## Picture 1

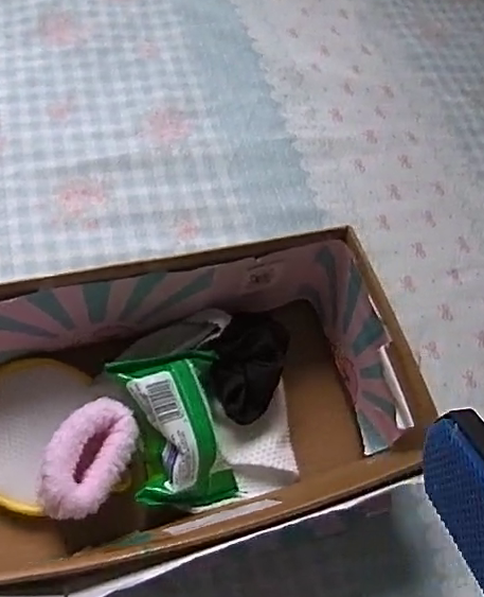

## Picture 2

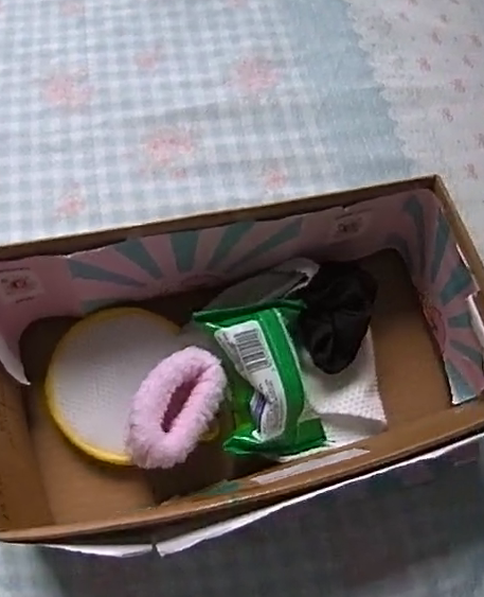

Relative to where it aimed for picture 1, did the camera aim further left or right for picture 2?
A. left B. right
A.
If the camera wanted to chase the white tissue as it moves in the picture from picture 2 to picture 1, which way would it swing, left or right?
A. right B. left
B.
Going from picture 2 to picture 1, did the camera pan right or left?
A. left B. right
B.
